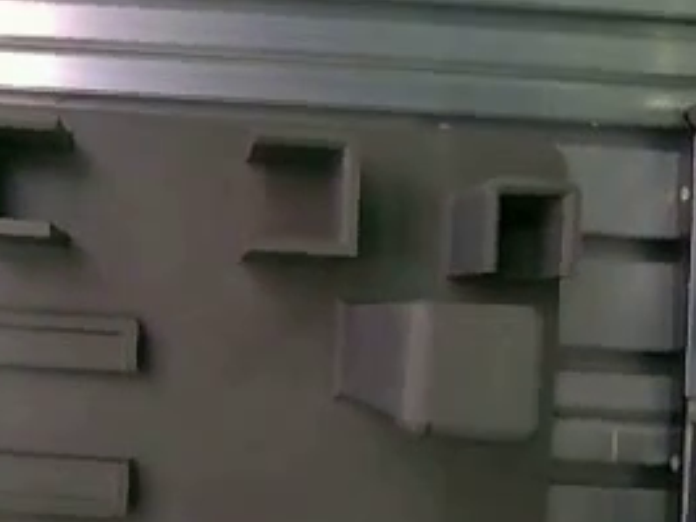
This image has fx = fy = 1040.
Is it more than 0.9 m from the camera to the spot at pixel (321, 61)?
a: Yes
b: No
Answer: b
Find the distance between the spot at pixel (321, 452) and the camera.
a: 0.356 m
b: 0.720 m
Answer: a
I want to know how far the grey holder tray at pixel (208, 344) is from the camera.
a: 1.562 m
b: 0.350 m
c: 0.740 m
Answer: b
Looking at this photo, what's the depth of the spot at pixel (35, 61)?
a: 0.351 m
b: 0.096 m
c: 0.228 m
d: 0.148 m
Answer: a
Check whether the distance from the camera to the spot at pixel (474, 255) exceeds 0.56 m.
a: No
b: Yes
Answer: a
